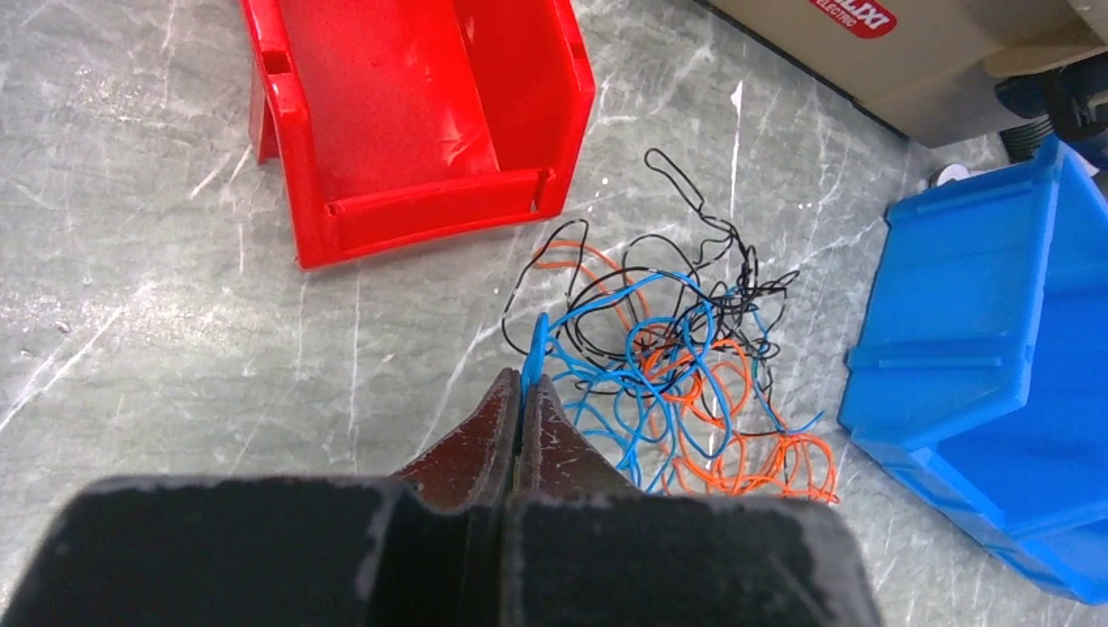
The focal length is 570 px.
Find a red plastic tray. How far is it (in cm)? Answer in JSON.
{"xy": [421, 98], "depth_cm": 27.0}
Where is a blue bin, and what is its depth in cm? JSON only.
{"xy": [975, 401], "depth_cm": 32.6}
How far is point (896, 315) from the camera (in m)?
0.410
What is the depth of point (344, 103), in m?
0.252
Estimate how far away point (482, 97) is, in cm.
28.1
